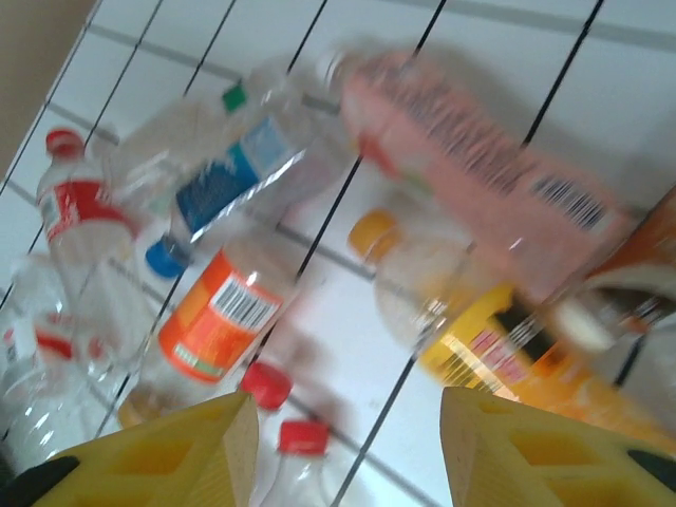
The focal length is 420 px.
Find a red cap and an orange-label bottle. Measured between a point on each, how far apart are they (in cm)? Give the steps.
Red cap: at (266, 382), depth ≈ 24.9 cm
Orange-label bottle: at (226, 311), depth ≈ 25.1 cm
Gap in the image plane ≈ 4.9 cm
Depth gap = 25.1 − 24.9 = 0.2 cm
Distance = √(gap in the image plane² + depth gap²) = √(4.9² + 0.2²) = 4.9 cm
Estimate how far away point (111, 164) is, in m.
0.319
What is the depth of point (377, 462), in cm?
25.6
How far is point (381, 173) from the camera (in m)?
0.294
